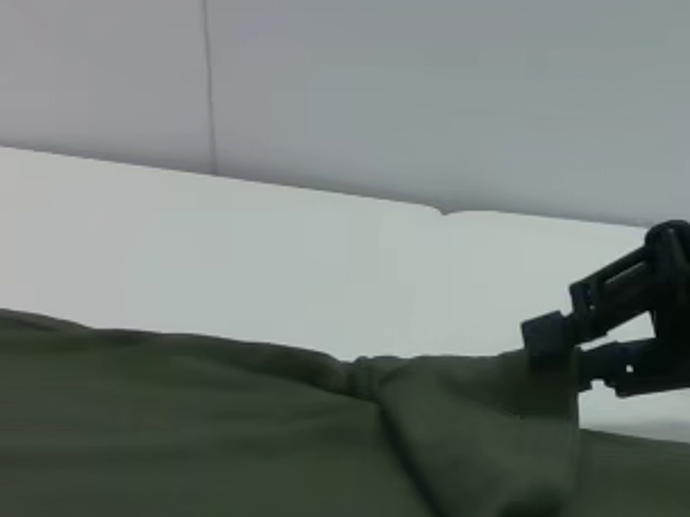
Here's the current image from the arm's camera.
- Please compare point column 421, row 459 and point column 268, row 227 and say which is nearer to the camera.
- Point column 421, row 459
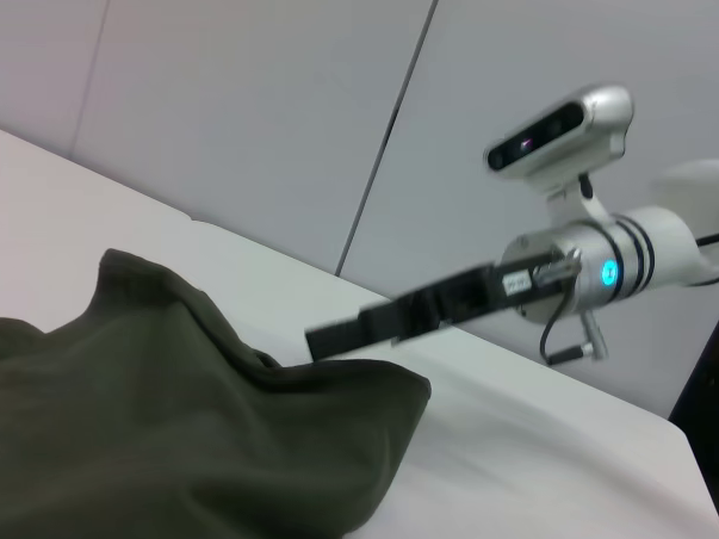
- Please compare point column 690, row 500 and point column 710, row 126 and say which is nearer to the camera.
- Point column 690, row 500
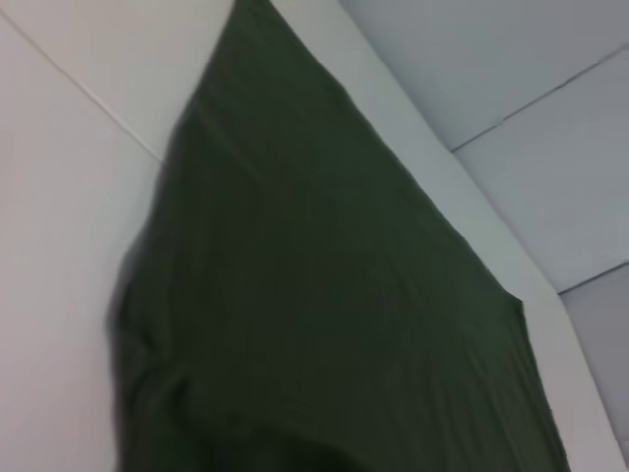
- Please compare point column 546, row 329 and the shirt seen at column 324, row 324 and say which is nearer to the camera.
- The shirt seen at column 324, row 324
